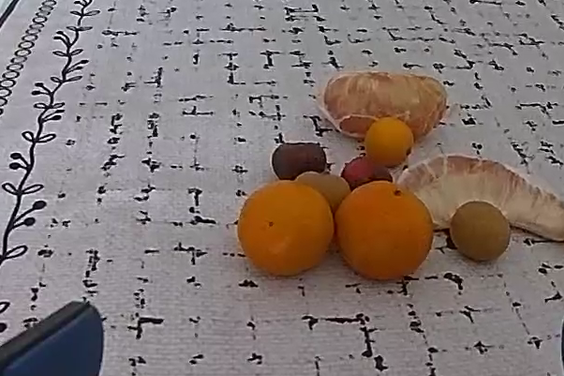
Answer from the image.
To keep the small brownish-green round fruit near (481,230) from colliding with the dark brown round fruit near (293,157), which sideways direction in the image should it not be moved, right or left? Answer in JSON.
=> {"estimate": "left"}
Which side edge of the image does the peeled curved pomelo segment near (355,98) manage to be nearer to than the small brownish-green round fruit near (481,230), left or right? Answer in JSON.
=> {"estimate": "left"}
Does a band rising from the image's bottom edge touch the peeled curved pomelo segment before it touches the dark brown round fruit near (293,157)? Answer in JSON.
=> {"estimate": "no"}
